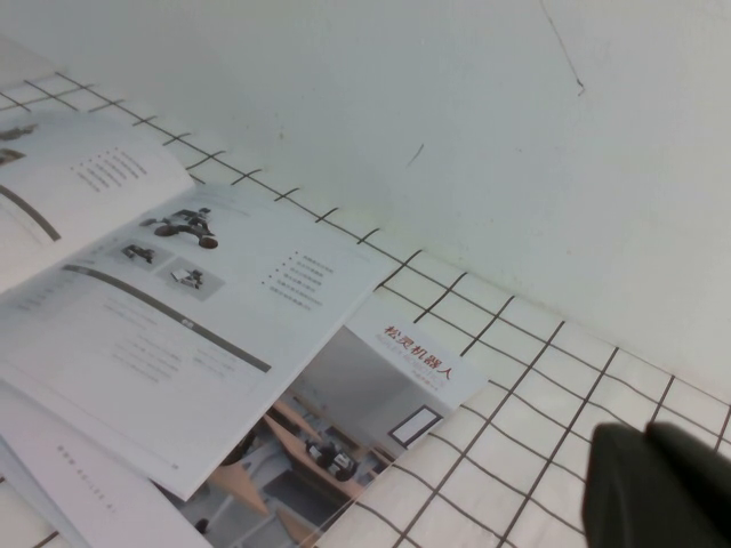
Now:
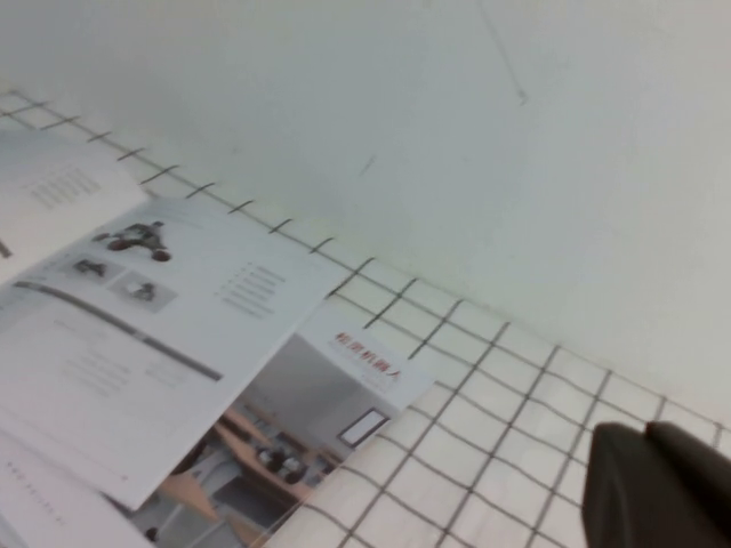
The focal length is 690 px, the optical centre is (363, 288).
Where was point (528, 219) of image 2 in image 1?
[590, 213]
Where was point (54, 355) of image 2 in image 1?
[102, 340]
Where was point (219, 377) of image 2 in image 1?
[268, 368]
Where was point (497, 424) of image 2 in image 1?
[554, 428]
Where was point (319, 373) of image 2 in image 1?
[369, 368]
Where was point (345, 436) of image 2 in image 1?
[397, 434]
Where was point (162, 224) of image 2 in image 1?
[209, 210]
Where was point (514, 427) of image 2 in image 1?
[573, 432]
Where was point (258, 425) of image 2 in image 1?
[308, 418]
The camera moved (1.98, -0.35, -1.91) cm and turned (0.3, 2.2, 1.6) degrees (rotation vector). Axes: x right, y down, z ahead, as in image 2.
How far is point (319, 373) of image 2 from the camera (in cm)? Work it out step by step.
In image 1: (369, 368)
Lens distortion: small
Without the rotation = (369, 368) rotated by (-0.3, -2.2, -1.6) degrees = (345, 372)
Shift in x = 345 − 319 = 26 px
Pixels from centre = 345 − 363 = -18 px
Depth = (focal length × move right − pixels from centre × move ahead) / shift = (690 × 1.98 − (-18) × (-1.91)) / 26 = (1366.2 − 34.38) / 26 = 1331.82 / 26 = 51.2 cm
